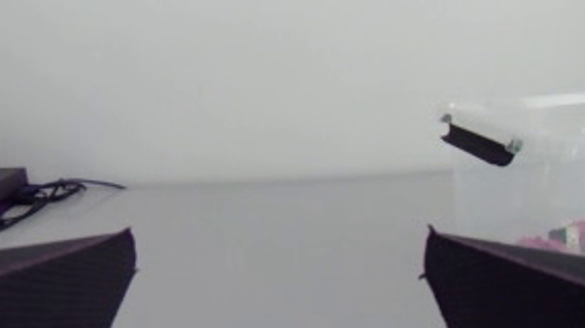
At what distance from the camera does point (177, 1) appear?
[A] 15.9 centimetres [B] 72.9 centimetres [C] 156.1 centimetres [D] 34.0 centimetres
B
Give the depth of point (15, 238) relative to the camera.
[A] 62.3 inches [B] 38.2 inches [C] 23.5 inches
C
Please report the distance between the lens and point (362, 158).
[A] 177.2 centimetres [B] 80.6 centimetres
B
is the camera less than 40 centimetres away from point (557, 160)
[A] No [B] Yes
B
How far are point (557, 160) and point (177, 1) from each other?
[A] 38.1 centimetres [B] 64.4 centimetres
B
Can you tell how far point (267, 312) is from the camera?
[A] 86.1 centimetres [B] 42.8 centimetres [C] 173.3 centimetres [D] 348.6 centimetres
B
